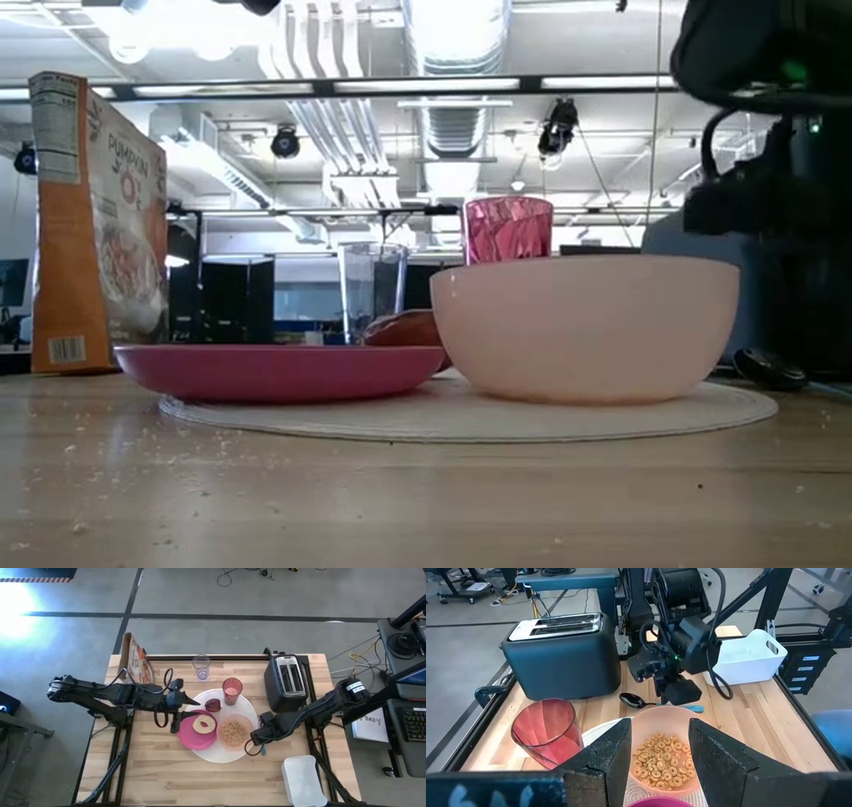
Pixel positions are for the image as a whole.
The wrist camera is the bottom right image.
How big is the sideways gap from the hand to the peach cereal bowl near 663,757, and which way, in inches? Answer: right by 1.3 inches
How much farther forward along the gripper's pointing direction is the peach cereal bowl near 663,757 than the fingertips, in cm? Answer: 25.3 centimeters
